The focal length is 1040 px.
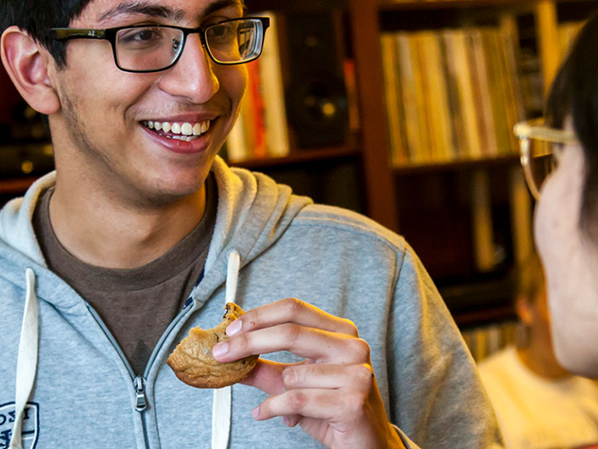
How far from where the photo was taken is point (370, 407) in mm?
1110

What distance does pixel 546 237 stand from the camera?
2.85 ft

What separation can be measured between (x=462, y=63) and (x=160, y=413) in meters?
2.34

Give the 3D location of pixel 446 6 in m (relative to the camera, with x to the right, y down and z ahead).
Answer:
(0.49, -0.73, 3.46)

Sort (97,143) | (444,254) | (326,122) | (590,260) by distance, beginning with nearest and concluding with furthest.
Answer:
1. (590,260)
2. (97,143)
3. (326,122)
4. (444,254)

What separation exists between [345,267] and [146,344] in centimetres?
28

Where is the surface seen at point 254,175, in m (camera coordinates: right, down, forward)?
(-0.07, -0.07, 1.54)

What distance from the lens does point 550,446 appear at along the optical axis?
2299 mm

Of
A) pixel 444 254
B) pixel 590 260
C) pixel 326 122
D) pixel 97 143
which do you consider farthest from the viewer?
pixel 444 254

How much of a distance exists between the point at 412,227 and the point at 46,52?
2.47 meters

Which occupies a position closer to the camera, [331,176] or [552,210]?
[552,210]

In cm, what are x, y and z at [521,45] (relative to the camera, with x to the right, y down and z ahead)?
(76, -61, 351)

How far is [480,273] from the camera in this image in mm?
3507

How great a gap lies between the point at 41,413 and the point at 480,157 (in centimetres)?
237

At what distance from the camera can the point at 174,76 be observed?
4.46 feet

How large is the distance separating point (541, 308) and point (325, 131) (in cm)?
109

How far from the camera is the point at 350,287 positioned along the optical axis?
1.39 metres

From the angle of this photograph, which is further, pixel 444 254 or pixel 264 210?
pixel 444 254

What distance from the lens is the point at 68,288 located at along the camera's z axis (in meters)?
1.39

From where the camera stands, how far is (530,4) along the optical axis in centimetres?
352

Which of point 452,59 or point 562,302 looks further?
point 452,59

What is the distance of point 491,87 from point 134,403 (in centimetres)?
241

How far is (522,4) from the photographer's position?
3529 millimetres
